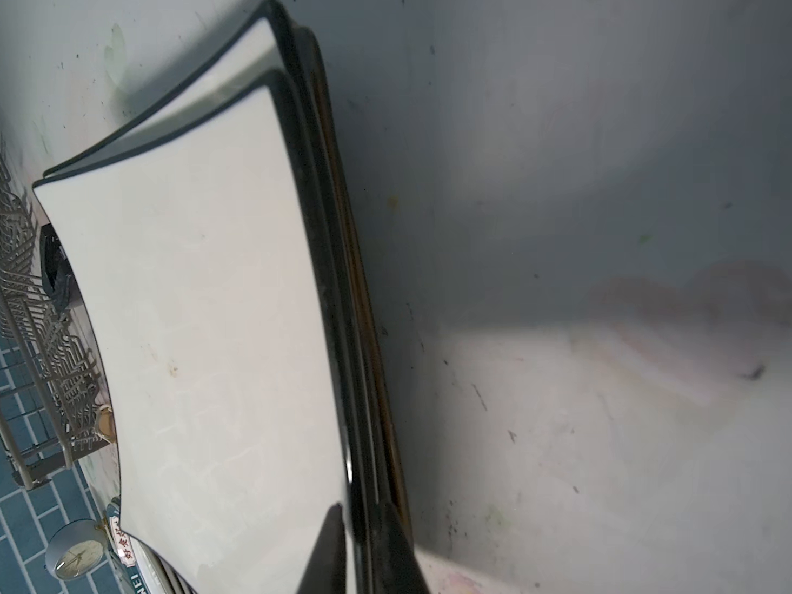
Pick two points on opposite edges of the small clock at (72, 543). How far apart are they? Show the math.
Actual size ~ 9.1 cm
Opposite edges: (62, 527), (90, 570)
Apparent size = sqrt((90 - 62)**2 + (570 - 527)**2) = 51 px
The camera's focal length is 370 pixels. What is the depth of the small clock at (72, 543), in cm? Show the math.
Depth = focal length * actual size / apparent size = 370 * 9.1 / 51 = 66.0 cm
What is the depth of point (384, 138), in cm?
12.3
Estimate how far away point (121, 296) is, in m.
0.161
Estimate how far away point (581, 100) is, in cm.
8.9
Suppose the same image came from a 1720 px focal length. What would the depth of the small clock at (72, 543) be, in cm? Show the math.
Depth = focal length * actual size / apparent size = 1720 * 9.1 / 51 = 306.9 cm
